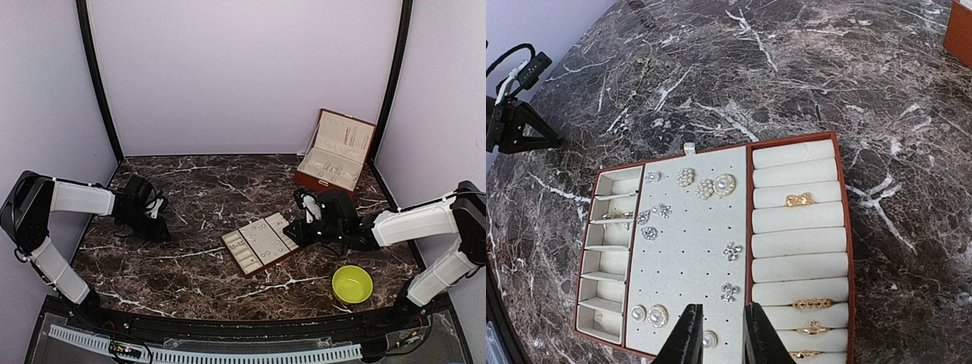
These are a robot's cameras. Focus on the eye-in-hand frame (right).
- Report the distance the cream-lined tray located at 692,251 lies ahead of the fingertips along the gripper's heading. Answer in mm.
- Approx. 68 mm.
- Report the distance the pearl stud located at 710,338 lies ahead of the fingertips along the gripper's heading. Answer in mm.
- Approx. 21 mm.
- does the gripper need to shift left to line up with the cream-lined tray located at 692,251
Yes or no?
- Yes
